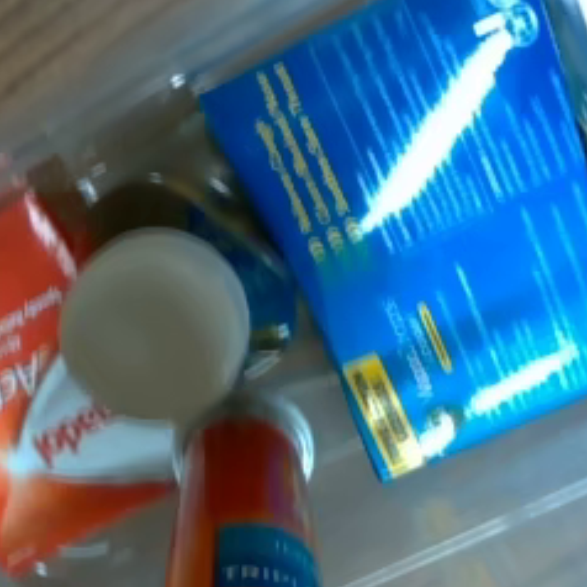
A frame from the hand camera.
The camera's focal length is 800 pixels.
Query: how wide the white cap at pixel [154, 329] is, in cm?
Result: Approximately 3 cm
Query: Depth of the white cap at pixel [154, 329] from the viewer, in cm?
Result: Approximately 12 cm
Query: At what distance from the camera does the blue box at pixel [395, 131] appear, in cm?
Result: Approximately 19 cm
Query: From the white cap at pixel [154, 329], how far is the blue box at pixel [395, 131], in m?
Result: Approximately 0.09 m
